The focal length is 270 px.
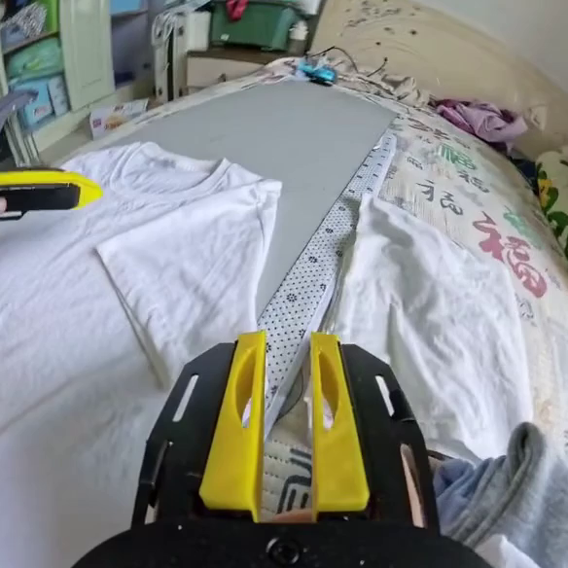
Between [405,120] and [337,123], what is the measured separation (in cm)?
48.8

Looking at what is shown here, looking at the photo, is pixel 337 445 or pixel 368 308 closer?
pixel 337 445

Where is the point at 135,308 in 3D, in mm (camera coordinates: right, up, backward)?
(-150, -20, -256)

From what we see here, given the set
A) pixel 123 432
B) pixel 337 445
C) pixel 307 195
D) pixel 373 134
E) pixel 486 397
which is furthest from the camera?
pixel 373 134

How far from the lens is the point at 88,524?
0.417 ft

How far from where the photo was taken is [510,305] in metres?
0.333

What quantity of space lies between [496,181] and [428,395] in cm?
98.1

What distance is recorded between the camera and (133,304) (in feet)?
0.848

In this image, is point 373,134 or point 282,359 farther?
point 373,134

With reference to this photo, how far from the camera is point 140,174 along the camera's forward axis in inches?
16.07

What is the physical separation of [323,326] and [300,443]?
0.124 metres

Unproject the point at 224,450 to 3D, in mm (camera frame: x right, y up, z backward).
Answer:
(-16, -43, -62)

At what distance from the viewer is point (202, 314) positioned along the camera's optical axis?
0.263 meters

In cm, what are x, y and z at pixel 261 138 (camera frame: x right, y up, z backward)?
(-4.8, 31.0, -55.3)

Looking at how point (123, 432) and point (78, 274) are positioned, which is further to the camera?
point (78, 274)

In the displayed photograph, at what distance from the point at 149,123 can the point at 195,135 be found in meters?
0.195

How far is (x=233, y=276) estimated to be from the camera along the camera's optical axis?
298mm

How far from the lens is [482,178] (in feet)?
2.495

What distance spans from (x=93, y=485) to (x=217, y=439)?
196 millimetres

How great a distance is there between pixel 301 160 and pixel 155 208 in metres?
0.286

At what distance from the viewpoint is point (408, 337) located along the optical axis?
277mm

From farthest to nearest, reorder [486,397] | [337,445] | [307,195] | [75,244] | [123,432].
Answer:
[307,195], [75,244], [486,397], [123,432], [337,445]

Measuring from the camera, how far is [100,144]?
536 millimetres
